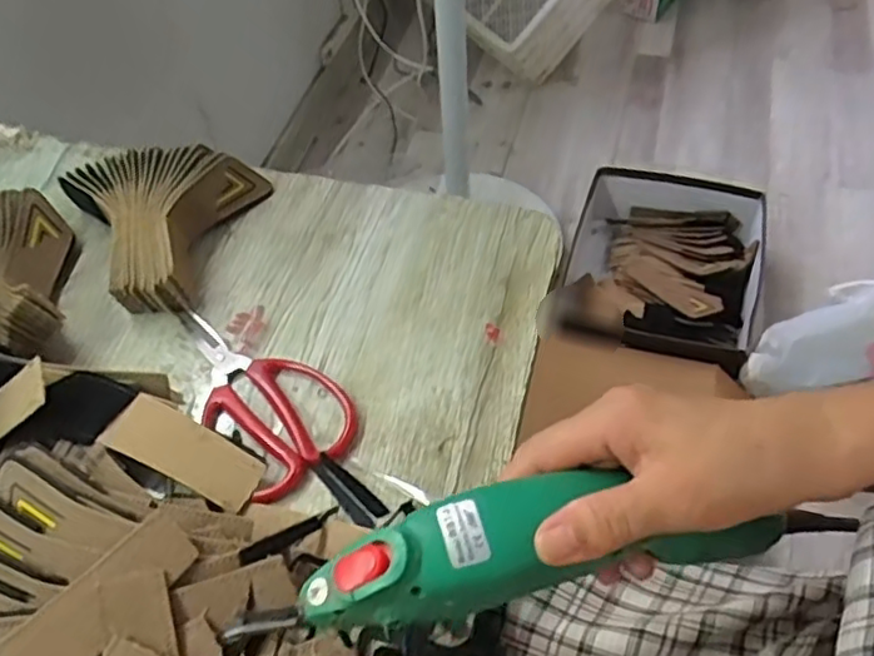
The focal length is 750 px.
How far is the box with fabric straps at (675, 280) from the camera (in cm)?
115.5
